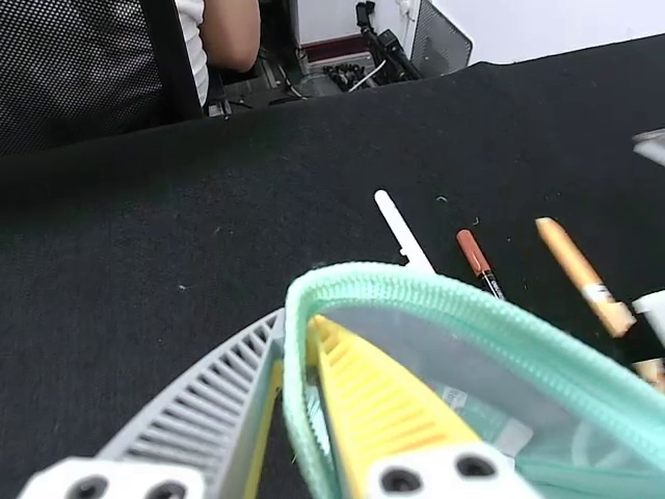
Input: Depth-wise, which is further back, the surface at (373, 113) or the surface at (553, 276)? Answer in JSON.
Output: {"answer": "surface at (373, 113)"}
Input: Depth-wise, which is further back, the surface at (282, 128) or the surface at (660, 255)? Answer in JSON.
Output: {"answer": "surface at (282, 128)"}
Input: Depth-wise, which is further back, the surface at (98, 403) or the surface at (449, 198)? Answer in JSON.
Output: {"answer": "surface at (449, 198)"}
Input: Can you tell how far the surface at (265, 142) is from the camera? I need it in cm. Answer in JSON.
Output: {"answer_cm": 38.3}
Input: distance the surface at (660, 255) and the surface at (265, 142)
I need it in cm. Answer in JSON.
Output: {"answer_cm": 29.2}
